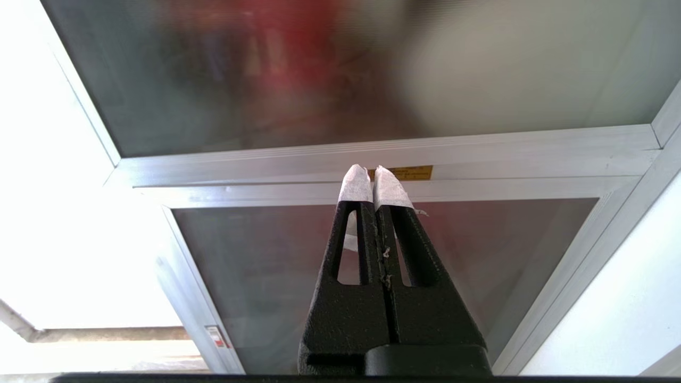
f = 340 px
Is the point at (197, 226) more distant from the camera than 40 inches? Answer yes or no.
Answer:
No
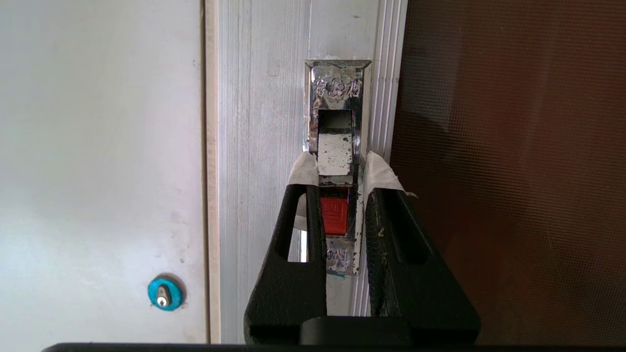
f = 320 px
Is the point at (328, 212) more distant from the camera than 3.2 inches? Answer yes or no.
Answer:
Yes
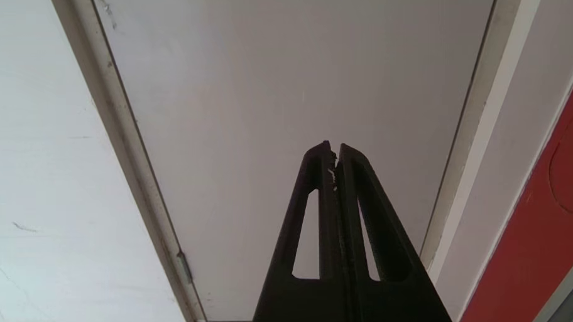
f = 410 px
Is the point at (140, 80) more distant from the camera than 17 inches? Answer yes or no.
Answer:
Yes
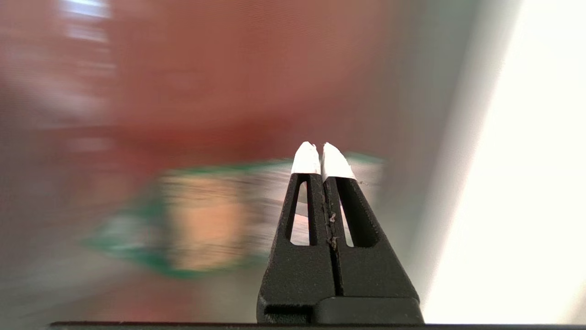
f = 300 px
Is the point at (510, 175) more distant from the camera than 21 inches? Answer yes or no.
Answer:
No
